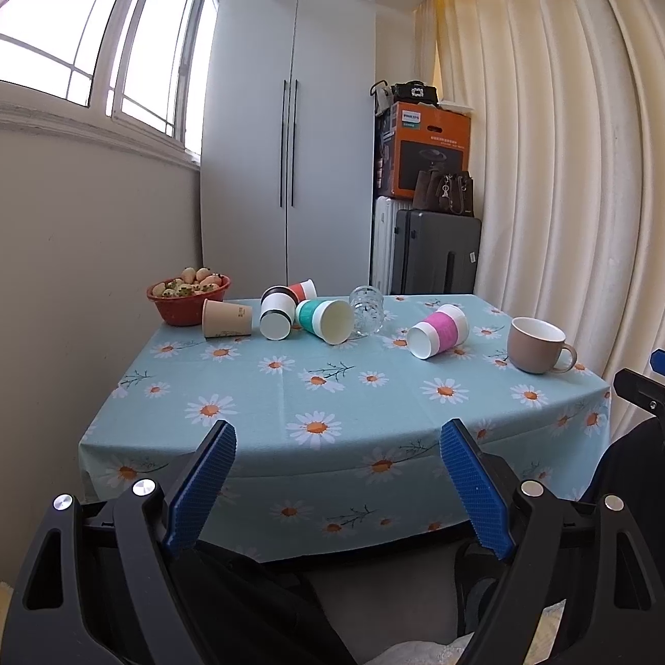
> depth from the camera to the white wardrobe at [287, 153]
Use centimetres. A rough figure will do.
Around 151 centimetres
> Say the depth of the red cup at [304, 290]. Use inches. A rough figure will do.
Around 24 inches
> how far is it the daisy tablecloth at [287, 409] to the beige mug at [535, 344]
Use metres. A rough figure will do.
Around 0.37 metres
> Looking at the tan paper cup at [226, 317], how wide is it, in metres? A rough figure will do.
Around 0.06 metres
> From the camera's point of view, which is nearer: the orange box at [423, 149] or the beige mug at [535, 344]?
The beige mug
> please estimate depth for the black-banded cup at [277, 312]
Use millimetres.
Around 515 millimetres
